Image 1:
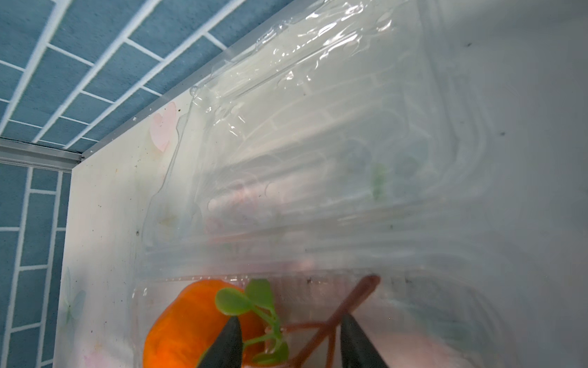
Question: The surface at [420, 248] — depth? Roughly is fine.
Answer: about 109 millimetres

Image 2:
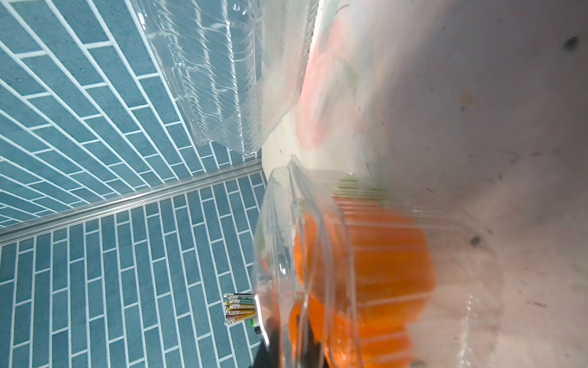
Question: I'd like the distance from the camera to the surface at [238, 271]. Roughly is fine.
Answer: about 667 millimetres

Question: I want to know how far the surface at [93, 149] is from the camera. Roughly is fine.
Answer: about 478 millimetres

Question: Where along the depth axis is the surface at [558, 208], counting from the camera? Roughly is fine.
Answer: about 84 millimetres

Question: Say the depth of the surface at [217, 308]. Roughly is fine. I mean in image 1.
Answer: about 116 millimetres

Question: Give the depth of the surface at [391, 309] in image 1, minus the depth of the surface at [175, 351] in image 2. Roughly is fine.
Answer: -463 millimetres

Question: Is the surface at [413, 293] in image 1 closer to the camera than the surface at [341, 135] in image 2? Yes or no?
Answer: yes

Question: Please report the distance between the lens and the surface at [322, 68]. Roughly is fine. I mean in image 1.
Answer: about 152 millimetres

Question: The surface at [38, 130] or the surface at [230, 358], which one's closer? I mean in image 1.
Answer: the surface at [230, 358]

